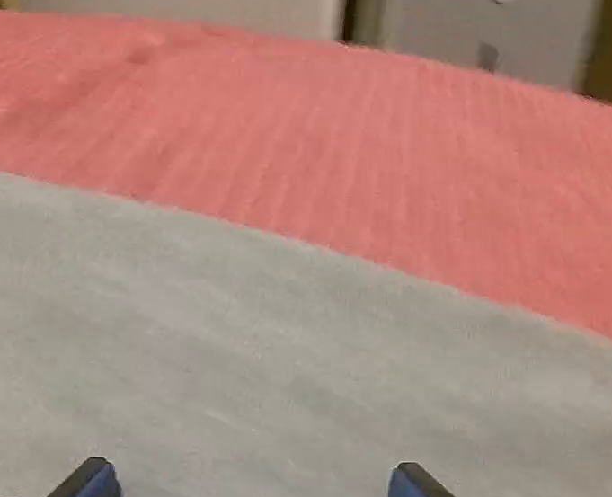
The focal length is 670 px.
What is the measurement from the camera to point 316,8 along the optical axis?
1.757 m

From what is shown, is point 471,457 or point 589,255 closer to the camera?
point 471,457

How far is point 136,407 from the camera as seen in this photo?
14.1cm

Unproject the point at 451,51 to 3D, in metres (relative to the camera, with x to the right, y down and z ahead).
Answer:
(0.300, -0.406, 1.315)

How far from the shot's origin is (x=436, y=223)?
258 millimetres

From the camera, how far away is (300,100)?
34.8 cm

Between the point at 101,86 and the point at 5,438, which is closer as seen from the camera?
the point at 5,438

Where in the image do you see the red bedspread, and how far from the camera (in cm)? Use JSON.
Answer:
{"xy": [425, 142], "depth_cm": 32.2}

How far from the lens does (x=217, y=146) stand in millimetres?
291

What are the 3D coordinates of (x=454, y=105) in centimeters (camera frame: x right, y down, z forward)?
(8.5, -8.3, 37.4)

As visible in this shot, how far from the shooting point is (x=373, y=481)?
13.0 cm

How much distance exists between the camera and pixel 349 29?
1.511 meters

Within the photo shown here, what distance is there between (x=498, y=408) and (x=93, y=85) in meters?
0.276

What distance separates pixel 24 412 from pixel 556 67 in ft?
4.430

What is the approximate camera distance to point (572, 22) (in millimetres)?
1228

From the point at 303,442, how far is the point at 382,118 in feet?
0.768

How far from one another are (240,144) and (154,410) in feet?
0.574

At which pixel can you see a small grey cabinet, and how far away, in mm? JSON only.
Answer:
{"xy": [506, 7], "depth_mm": 1246}

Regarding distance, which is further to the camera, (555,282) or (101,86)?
(101,86)
